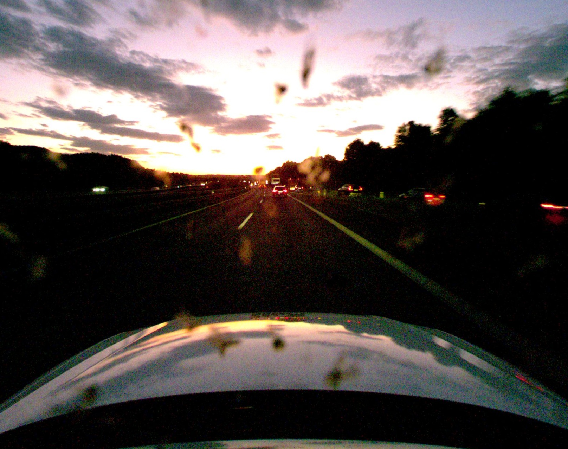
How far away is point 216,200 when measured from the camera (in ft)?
109

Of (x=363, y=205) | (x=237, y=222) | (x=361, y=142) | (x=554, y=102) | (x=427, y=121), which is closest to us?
(x=237, y=222)

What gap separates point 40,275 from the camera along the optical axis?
6061 millimetres

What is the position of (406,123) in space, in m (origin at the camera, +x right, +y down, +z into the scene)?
(18.83, -15.25, 51.49)

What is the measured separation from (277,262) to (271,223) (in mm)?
7092

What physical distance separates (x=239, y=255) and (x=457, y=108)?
43.7 metres

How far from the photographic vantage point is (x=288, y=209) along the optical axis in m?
21.7

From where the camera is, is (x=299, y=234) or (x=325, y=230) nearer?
(x=299, y=234)

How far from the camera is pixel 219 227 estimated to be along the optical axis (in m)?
12.6

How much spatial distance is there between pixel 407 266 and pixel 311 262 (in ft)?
5.68

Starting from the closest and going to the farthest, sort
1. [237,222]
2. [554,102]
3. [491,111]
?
[237,222]
[554,102]
[491,111]

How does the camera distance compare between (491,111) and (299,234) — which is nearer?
(299,234)

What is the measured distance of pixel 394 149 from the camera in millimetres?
51774

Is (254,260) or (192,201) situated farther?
(192,201)

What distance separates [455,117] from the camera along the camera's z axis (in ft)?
137

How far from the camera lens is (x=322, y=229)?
11.7m

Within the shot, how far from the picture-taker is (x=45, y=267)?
21.7 feet

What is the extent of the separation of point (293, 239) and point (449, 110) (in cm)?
4110

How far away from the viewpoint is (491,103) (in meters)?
35.7

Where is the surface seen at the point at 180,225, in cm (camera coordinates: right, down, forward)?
(-403, 4, 1323)

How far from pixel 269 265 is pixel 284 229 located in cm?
528

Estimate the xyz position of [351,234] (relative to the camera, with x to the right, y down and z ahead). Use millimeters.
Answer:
(2003, 294, 10313)

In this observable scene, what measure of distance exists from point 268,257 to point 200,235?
3988 mm
